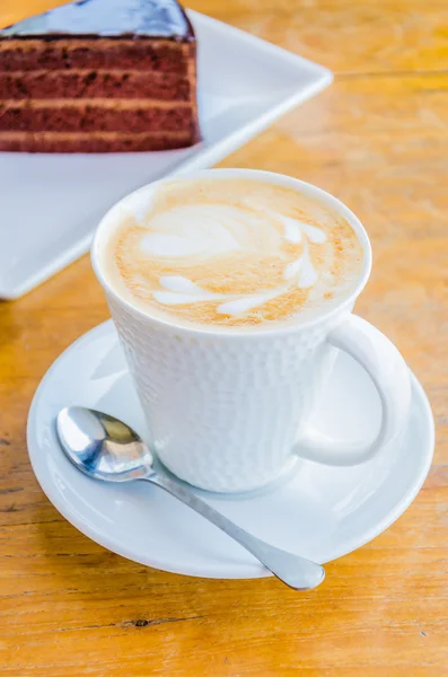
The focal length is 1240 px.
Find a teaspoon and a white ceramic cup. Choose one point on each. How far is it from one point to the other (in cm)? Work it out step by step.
Teaspoon: pixel (135, 463), depth ≈ 43.5 cm
White ceramic cup: pixel (249, 375), depth ≈ 39.6 cm
Offset in the image plane ≈ 5.0 cm
Depth offset = 43.5 − 39.6 = 3.9 cm
Total distance = √(offset in the image plane² + depth offset²) = √(5.0² + 3.9²) = 6.3 cm
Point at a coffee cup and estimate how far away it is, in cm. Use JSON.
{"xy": [234, 352], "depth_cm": 38.8}
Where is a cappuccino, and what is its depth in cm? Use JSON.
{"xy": [231, 254], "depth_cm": 42.3}
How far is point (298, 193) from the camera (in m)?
0.454
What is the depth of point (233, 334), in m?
0.382
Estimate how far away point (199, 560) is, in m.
0.394
